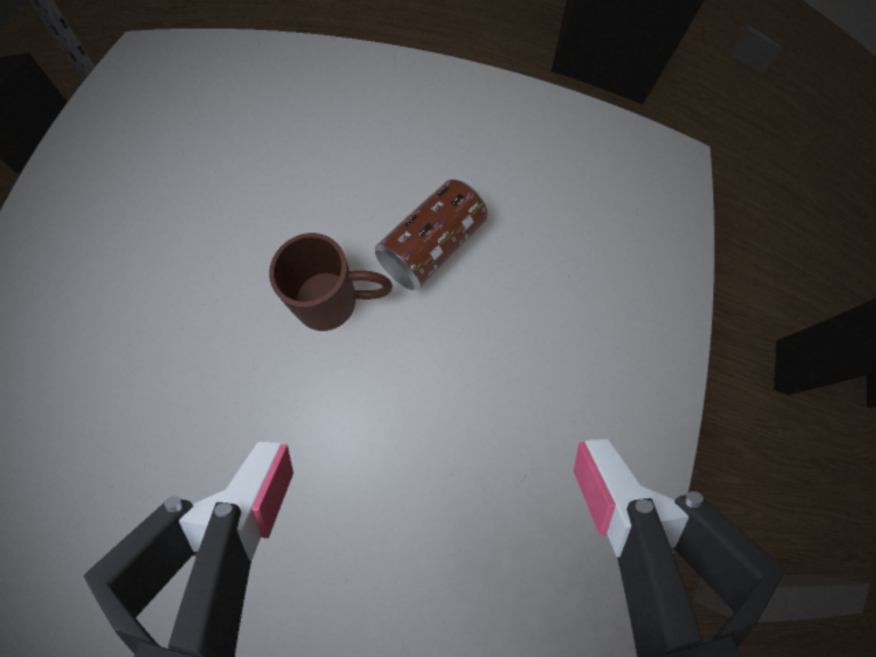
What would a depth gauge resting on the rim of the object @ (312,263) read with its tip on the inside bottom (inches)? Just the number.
3
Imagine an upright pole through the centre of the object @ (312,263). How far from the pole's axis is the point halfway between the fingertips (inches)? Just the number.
8
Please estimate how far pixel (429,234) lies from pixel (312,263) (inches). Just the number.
5
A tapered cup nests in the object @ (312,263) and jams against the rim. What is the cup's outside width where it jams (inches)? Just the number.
3
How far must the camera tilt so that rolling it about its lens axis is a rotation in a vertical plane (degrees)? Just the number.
74
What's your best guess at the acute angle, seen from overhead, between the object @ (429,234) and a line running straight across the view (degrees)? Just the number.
48
